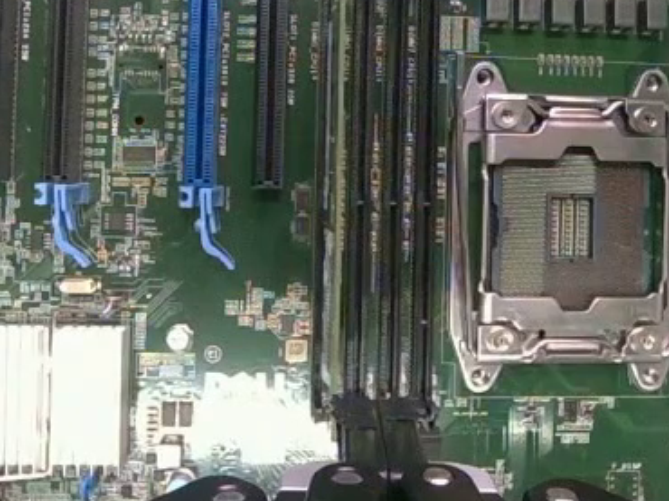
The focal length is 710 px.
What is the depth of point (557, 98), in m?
0.226
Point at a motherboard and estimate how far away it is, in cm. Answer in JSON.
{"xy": [264, 96], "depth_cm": 22.1}
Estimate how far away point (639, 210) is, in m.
0.228
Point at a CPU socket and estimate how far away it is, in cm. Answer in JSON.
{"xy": [570, 245], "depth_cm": 22.7}
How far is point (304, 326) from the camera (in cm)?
22.1
